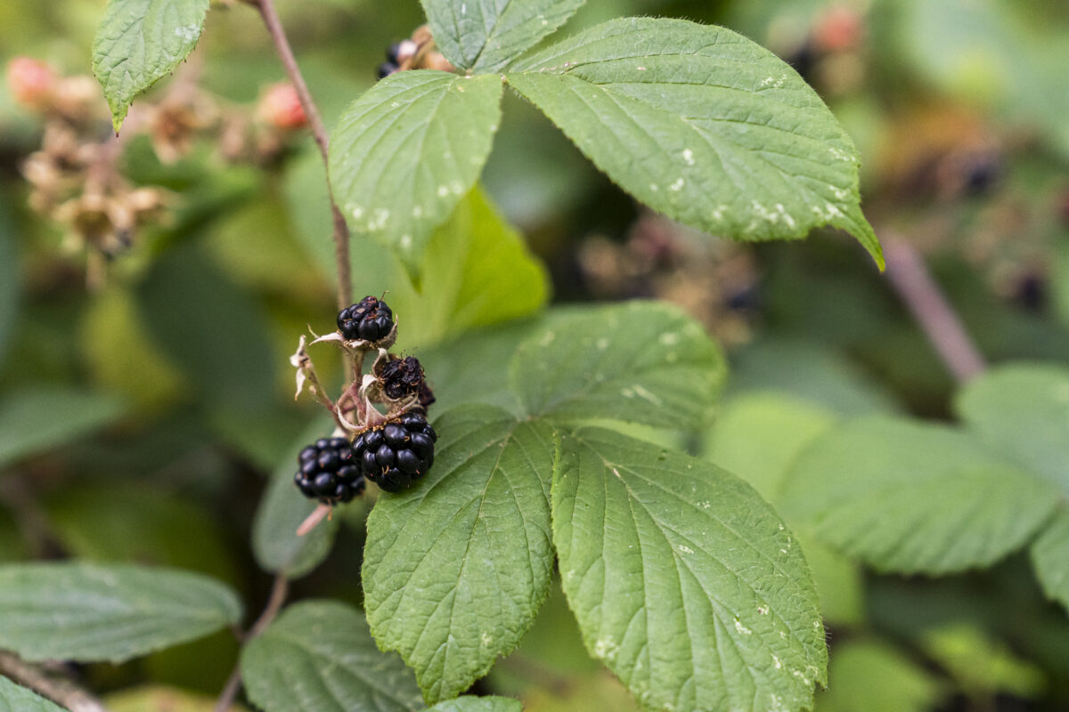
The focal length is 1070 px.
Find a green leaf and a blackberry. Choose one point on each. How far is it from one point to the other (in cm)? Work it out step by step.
Green leaf: at (702, 127), depth ≈ 19.5 cm
Blackberry: at (395, 451), depth ≈ 20.6 cm
Difference in the image plane ≈ 8.3 cm
Depth difference = 20.6 - 19.5 = 1.1 cm
Distance = √(difference in the image plane² + depth difference²) = √(8.3² + 1.1²) = 8.4 cm
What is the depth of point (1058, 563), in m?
0.258
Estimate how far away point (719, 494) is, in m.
0.215
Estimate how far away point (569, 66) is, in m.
0.204
